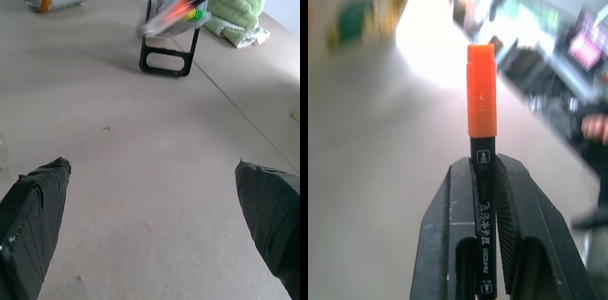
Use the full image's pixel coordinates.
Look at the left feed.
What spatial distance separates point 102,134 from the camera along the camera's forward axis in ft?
0.772

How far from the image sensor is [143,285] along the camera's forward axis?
0.525ft

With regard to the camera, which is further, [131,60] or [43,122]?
[131,60]

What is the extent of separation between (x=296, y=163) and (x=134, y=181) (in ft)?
0.722

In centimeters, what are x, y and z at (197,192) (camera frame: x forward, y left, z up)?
(22.7, -4.3, -3.9)

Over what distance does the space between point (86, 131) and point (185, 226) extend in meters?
0.123

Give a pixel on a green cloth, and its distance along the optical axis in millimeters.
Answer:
[237, 19], 478 millimeters

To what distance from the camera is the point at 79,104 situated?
0.824 feet

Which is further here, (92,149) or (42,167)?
(92,149)

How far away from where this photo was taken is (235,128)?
30.2 cm

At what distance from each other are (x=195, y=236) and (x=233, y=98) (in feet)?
0.757

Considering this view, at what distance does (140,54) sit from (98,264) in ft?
0.857

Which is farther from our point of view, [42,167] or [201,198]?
[201,198]

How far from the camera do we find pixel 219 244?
199mm

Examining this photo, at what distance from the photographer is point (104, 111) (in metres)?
0.256

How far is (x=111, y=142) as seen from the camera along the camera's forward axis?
232 mm

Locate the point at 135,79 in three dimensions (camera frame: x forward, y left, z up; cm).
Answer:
(30.7, 1.9, 8.8)

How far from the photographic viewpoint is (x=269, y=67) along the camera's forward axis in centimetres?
46.3
